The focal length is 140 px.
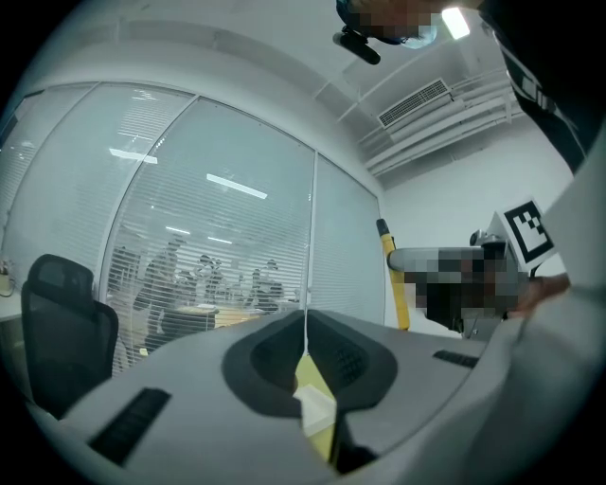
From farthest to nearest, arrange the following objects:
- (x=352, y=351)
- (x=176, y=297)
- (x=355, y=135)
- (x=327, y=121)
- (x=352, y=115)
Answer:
(x=355, y=135) → (x=352, y=115) → (x=327, y=121) → (x=176, y=297) → (x=352, y=351)

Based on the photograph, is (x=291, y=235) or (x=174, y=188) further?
(x=291, y=235)

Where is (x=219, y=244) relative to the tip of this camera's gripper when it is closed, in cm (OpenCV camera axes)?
(-42.0, -3.8, 52.4)

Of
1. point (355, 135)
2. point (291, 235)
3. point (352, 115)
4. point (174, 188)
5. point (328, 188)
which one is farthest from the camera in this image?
point (355, 135)

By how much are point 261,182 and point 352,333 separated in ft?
2.989

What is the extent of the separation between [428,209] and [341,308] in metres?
1.548

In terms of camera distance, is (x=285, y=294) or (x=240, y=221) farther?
(x=285, y=294)

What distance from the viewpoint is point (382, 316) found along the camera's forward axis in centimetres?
134.5

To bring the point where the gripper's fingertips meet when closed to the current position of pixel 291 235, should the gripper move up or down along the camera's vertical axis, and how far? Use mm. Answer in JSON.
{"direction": "up", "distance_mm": 93}

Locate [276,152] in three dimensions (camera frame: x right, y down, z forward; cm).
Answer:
(-20.4, -64.5, 92.8)

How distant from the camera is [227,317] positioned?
1.944 feet

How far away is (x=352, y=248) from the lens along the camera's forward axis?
1.209 metres

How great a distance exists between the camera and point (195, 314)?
0.515m

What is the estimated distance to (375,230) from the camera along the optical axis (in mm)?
1535

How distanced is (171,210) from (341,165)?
1.464 meters

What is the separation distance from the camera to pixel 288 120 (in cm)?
106.4

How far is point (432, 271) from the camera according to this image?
11.2 centimetres

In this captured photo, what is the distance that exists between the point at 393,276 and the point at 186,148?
1.044m

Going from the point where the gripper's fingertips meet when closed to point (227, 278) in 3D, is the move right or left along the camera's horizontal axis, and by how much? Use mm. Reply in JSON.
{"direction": "left", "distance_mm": 376}

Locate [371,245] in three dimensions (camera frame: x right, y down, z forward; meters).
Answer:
(0.708, 0.043, 1.416)

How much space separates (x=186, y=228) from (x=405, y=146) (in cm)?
224.6

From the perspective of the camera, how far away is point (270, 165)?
34.75 inches

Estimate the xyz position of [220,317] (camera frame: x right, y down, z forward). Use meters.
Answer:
(-0.398, 0.362, 0.574)

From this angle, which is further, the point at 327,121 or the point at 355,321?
the point at 327,121

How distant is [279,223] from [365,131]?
85.47 inches

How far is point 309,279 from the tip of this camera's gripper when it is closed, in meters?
0.793

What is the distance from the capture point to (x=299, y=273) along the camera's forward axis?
0.863 m
